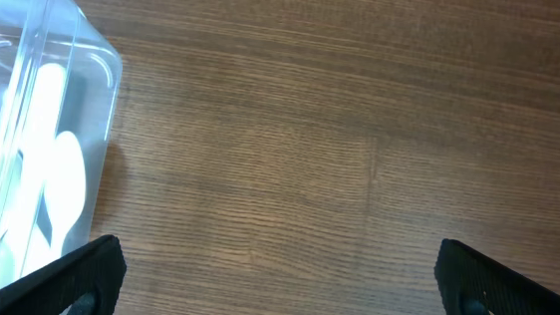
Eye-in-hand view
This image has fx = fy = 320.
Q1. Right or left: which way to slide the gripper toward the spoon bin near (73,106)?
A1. My answer: left.

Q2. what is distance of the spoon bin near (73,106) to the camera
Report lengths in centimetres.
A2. Its depth is about 22.3 centimetres.

